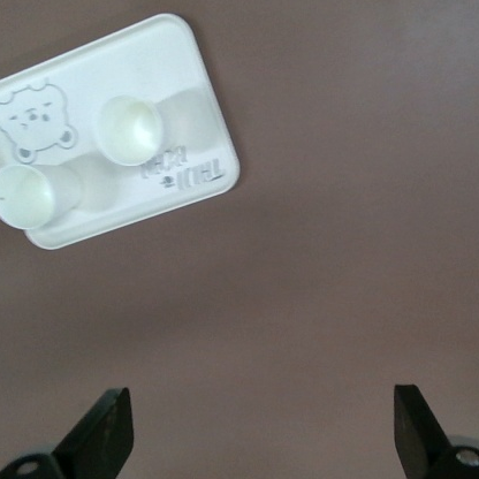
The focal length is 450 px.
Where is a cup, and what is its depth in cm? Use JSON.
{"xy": [28, 195], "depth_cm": 51.4}
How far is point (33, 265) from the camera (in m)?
0.619
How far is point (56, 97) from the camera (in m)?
0.559
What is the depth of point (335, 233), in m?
0.568
